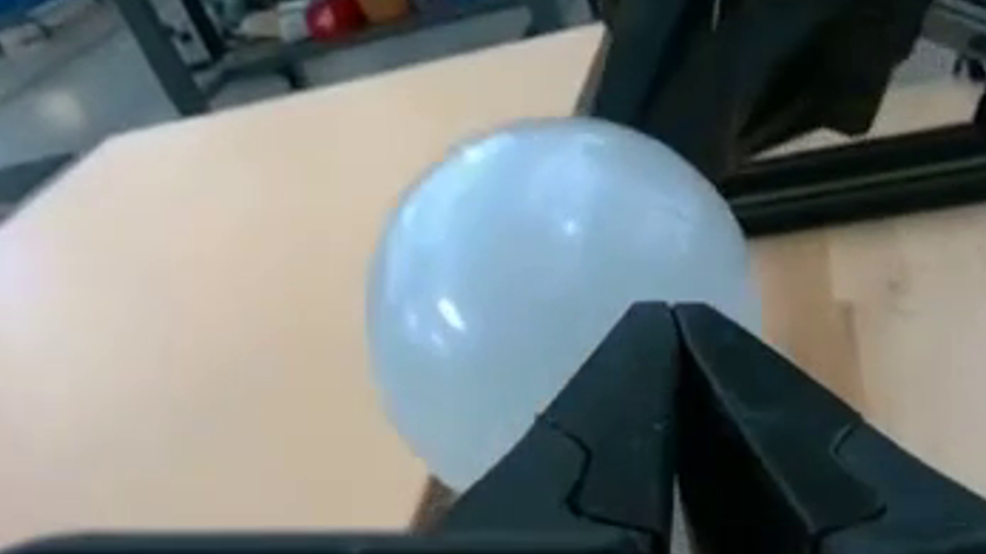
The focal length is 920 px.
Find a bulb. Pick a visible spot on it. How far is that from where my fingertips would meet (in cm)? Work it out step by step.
Where the fingertips would meet: at (673, 342), depth ≈ 11.0 cm
Bulb: at (564, 225), depth ≈ 12.5 cm
Ahead = object depth - fingertip depth = 12.5 - 11.0 = 1.5 cm
Right of the fingertips ≈ -1.3 cm
Down from the fingertips ≈ -1.3 cm
Distance = √(ahead² + right² + down²) = √(1.5² + (-1.3)² + (-1.3)²) = 2.4 cm
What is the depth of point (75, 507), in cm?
58.2
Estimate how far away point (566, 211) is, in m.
0.126
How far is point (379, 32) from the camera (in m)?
2.513
